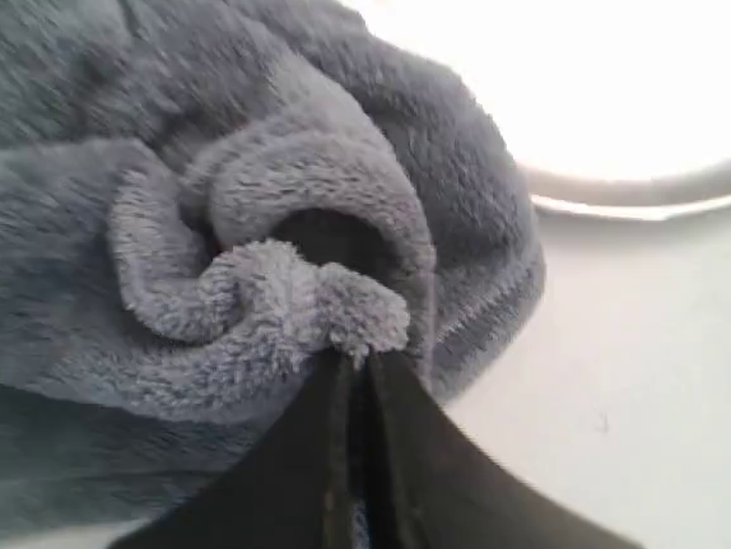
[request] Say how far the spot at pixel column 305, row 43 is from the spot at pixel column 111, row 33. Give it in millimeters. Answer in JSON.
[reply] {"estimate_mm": 46}
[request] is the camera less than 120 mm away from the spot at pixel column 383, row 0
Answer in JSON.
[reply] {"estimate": false}
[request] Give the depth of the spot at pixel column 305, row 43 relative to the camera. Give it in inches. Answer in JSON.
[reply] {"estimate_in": 6.3}
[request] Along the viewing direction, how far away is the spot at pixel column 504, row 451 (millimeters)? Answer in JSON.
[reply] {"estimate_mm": 222}
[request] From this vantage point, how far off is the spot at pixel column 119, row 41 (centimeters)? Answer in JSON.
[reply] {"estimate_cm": 14.6}
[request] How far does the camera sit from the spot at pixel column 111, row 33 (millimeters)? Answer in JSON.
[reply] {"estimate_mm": 145}
